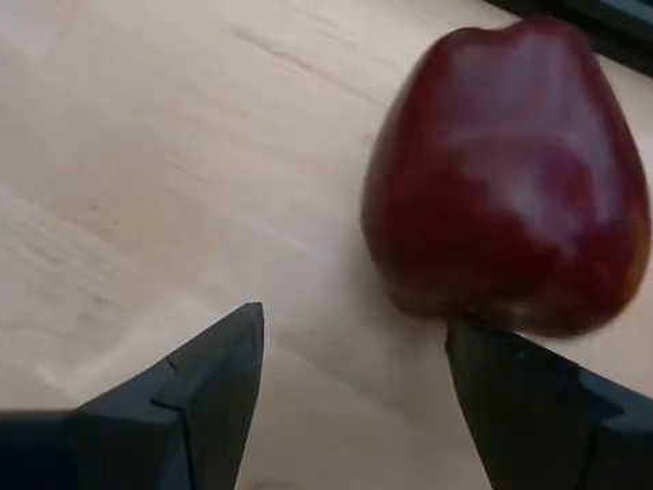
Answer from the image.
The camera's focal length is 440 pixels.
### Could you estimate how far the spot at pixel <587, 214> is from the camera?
about 3.5 in

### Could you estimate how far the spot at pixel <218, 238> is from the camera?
about 6.0 in

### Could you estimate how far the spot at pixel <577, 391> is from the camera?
about 2.6 in

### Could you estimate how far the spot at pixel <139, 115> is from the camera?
about 6.5 in

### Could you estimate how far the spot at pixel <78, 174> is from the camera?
about 6.2 in

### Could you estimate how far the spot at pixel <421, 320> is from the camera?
about 5.7 in

